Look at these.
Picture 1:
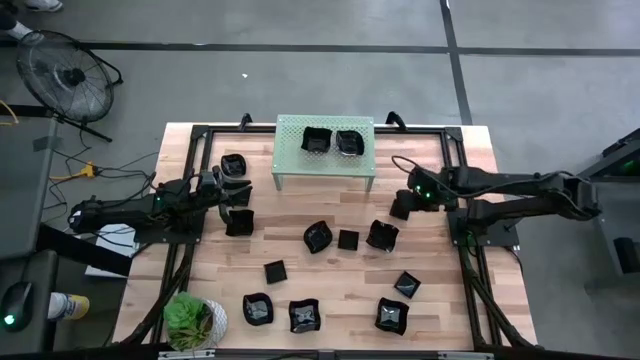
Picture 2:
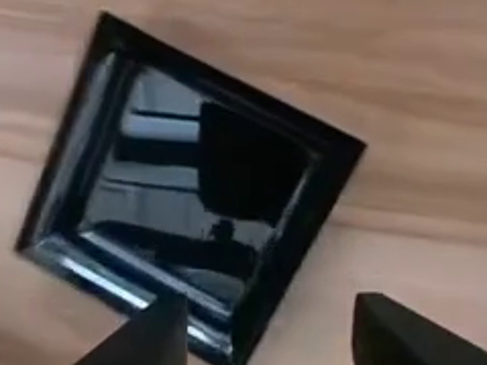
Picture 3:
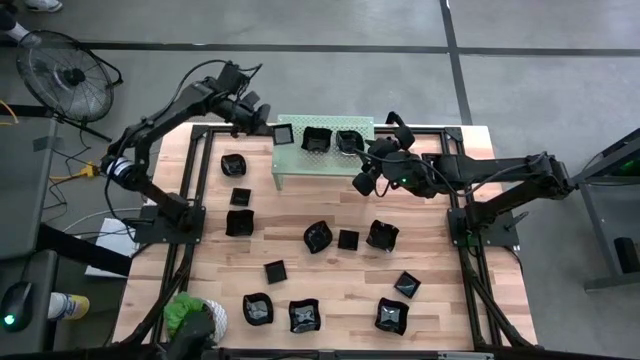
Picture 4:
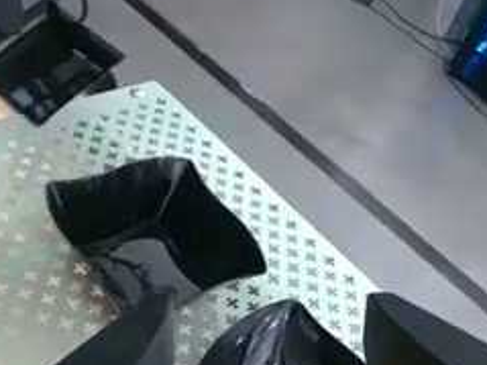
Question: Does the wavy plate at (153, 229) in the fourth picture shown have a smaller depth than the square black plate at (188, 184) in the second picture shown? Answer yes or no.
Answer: no

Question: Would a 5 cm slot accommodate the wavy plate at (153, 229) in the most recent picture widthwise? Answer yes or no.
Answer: no

